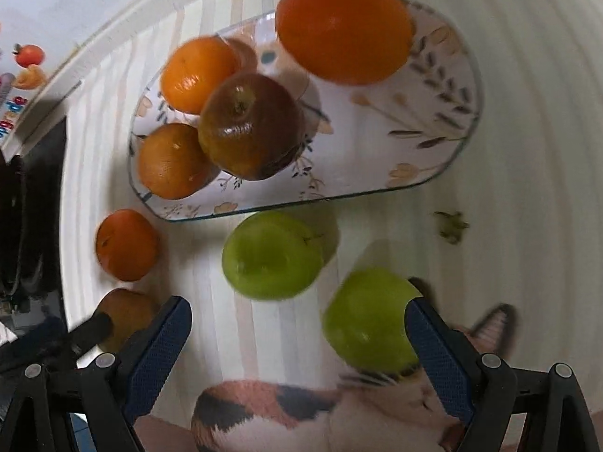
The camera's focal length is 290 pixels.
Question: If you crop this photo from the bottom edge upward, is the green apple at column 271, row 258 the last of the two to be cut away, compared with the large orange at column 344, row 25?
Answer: No.

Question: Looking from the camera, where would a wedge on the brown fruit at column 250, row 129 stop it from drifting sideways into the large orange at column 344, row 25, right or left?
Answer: Right.

